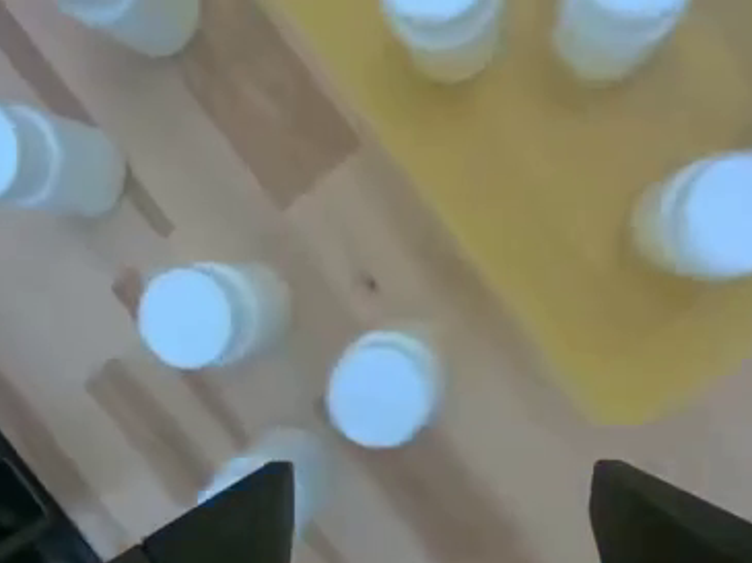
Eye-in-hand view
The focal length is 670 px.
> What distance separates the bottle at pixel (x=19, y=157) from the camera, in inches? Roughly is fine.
9 inches.
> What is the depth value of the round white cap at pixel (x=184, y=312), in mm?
238 millimetres.
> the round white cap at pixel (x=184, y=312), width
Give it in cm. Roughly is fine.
4 centimetres.
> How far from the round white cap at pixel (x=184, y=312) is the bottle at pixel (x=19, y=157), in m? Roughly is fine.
0.08 metres.
